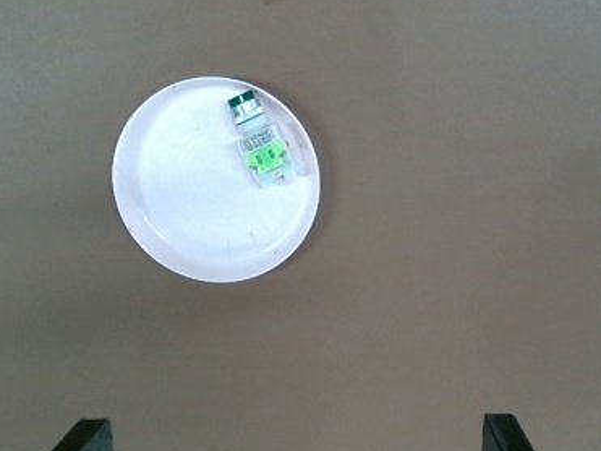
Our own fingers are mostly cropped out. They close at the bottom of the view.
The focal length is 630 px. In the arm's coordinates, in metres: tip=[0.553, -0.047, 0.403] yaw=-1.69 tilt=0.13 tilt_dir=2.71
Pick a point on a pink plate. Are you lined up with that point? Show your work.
Pink plate: at (183, 211)
Where the gripper would land: (349, 163)
Offset right in the picture ≈ -0.152 m
Offset up in the picture ≈ -0.042 m
Picture right, in the arm's axes = (cos(yaw), sin(yaw)) = (cos(-1.69), sin(-1.69)) = (-0.119, -0.993)
Picture up, in the arm's axes = (-sin(yaw), cos(yaw)) = (0.993, -0.119)
Move = offset right × picture right + offset up × picture up = -0.152 × (-0.119, -0.993) + (-0.042) × (0.993, -0.119) = (-0.024, 0.156) m
New position = tip + move = (0.553, -0.047) + (-0.024, 0.156) = (0.529, 0.109) m
Distance to move = √((-0.024)² + 0.156²) = 0.158 m
Lined up (within 0.02 m)? 0.158 ≥ 0.02, so no
